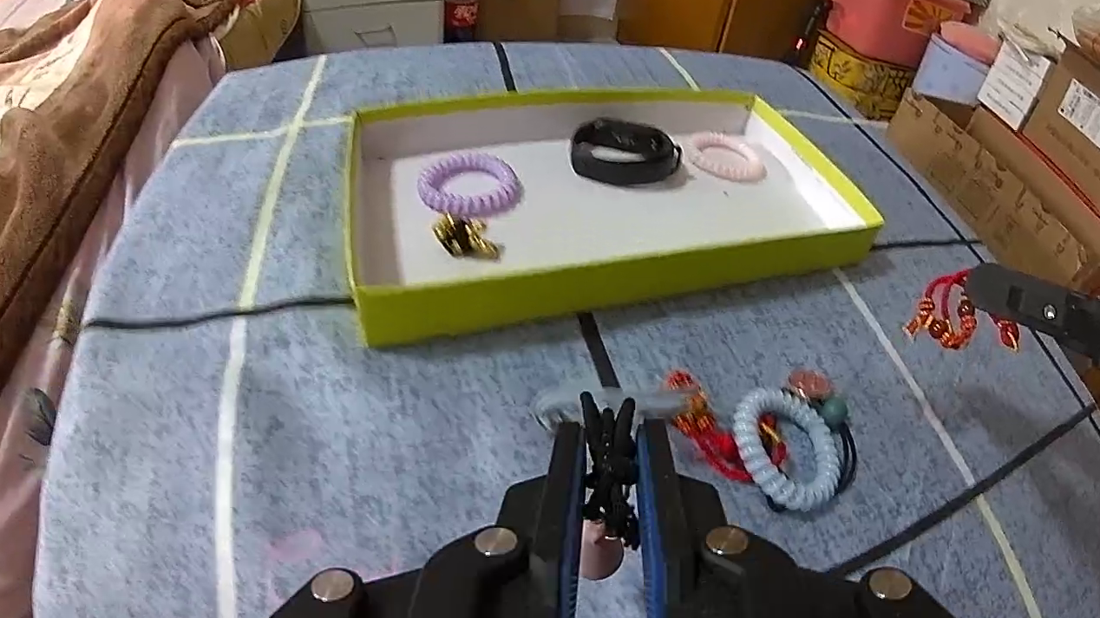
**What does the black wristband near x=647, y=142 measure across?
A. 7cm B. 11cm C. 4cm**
A.

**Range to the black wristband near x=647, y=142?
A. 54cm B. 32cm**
B.

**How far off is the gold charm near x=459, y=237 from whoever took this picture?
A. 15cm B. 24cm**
B.

